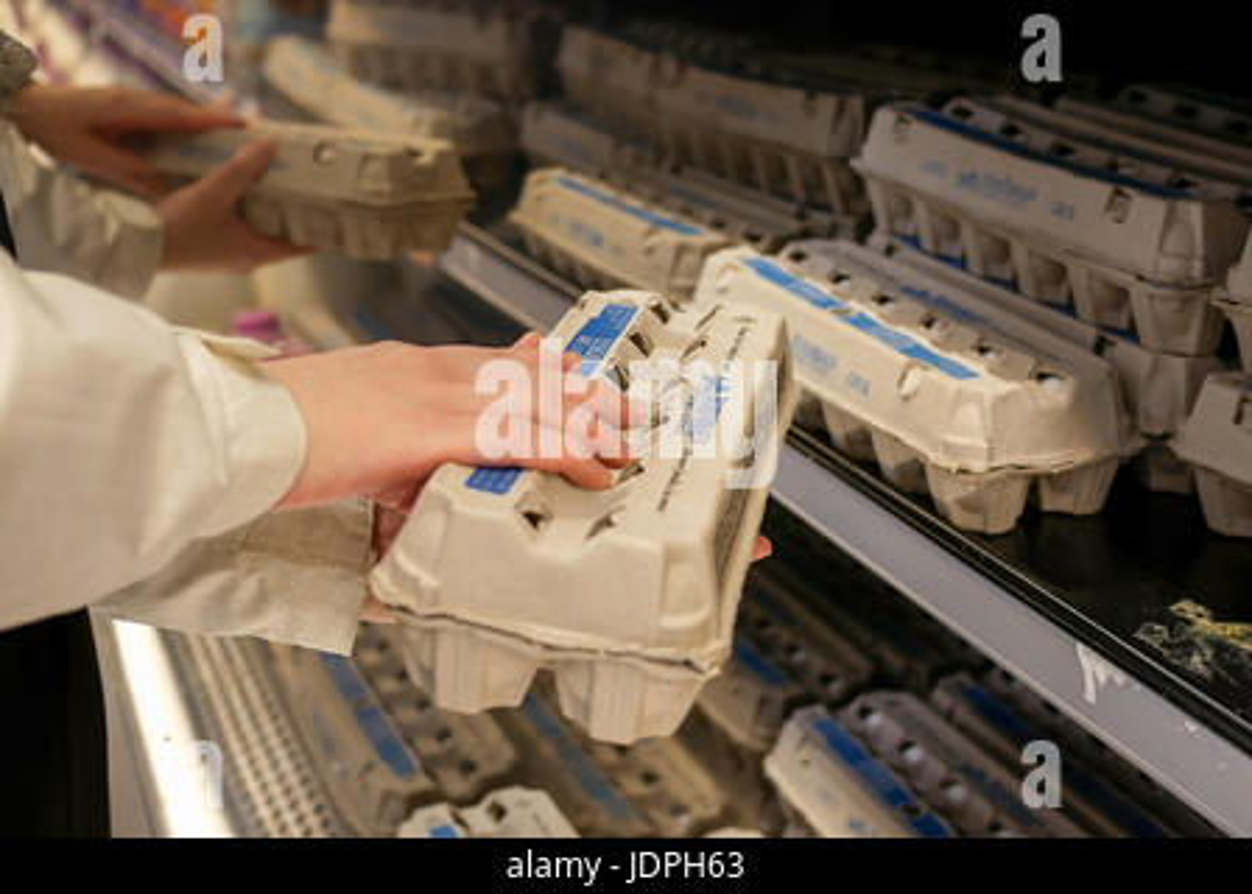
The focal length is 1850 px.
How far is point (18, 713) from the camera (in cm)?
72.1
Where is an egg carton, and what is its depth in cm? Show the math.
Position in the image: (602, 532)
Endpoints: (462, 705), (781, 319)
Size in the image = sqrt((781 - 462)**2 + (705 - 319)**2) = 501 px
Real size ~ 17.0 cm
Distance from the camera = focal length * real size / size in the image = 1850 * 17.0 / 501 = 62.8 cm
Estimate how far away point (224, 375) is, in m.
0.614
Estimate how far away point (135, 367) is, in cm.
58.1
